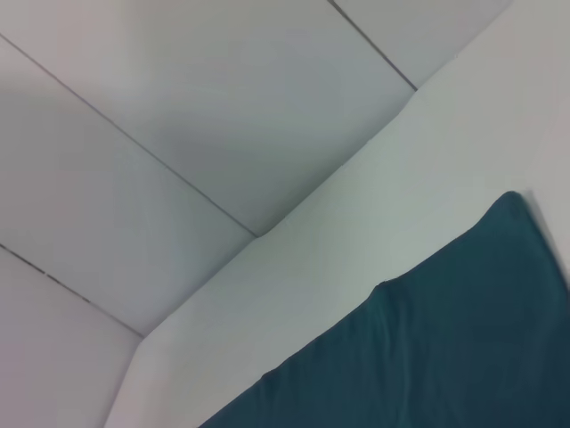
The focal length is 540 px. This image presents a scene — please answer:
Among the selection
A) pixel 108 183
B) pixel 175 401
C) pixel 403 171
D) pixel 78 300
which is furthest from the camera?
pixel 78 300

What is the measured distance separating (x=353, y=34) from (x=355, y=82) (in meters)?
0.072

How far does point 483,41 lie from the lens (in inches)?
29.67

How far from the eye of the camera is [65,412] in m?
0.990

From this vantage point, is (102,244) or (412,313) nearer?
(412,313)

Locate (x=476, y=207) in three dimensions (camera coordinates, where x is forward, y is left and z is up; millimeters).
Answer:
(524, -180, 8)

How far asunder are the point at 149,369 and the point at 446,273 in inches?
28.05

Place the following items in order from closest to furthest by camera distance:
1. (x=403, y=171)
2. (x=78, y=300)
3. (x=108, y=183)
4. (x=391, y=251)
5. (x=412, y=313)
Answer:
(x=412, y=313) → (x=391, y=251) → (x=403, y=171) → (x=108, y=183) → (x=78, y=300)

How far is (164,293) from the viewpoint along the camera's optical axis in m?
1.115

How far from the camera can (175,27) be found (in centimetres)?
81.1

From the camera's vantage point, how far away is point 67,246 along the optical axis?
3.506ft

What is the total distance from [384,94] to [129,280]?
24.78 inches

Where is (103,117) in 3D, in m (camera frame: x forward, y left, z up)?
(0.906, 0.311, 0.164)

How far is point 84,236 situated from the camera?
1.052 meters

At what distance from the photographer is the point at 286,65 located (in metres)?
0.827

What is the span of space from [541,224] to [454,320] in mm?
105

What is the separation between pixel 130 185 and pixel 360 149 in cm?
41.6

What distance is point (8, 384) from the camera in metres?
0.948

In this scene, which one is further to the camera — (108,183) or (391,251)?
(108,183)

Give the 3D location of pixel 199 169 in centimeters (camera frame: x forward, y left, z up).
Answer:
(94.3, 15.8, 8.0)

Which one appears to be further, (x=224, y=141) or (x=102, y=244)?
(x=102, y=244)

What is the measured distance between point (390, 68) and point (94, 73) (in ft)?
1.522

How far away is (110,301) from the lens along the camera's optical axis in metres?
1.142
